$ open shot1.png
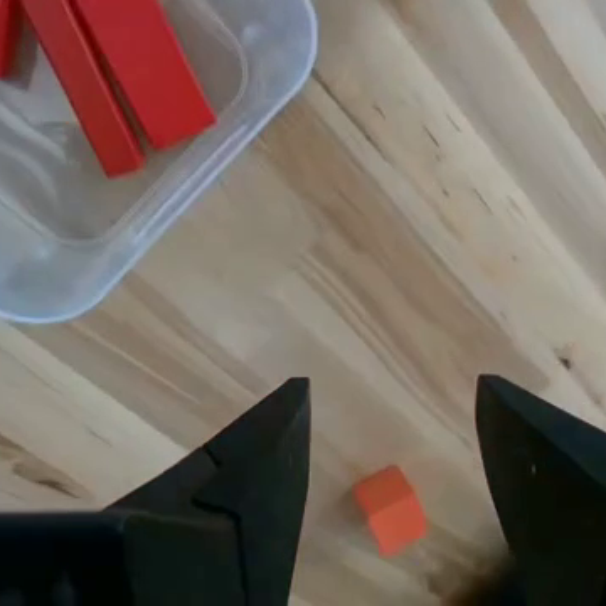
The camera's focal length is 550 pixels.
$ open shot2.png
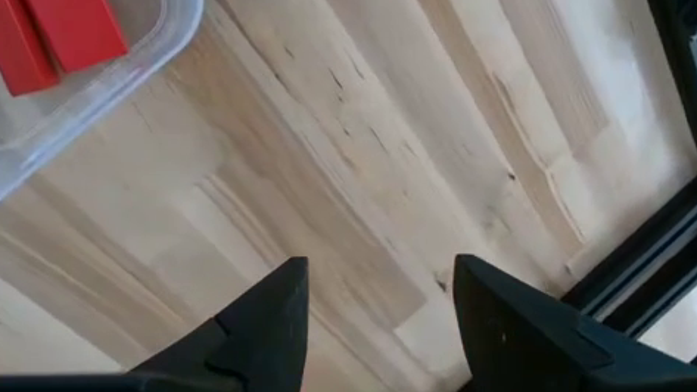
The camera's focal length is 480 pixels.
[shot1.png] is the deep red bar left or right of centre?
left
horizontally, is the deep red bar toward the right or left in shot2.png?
left
